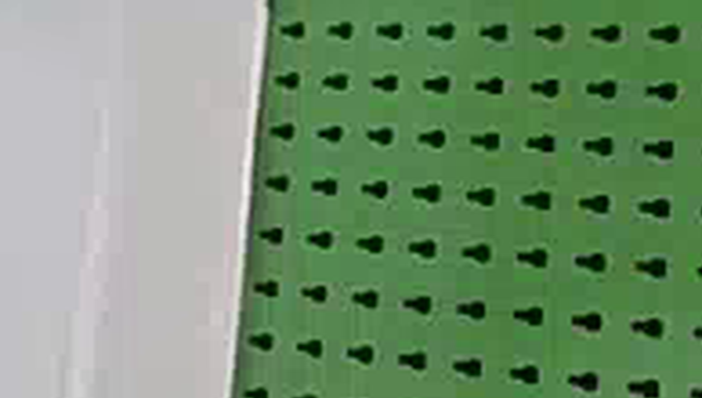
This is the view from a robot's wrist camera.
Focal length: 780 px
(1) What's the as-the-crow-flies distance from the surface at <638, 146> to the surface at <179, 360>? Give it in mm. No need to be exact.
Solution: 423
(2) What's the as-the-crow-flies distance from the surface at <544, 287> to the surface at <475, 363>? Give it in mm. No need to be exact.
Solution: 93
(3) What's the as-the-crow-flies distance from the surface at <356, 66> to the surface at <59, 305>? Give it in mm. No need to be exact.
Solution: 335
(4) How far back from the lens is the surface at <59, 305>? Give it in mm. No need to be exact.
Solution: 552
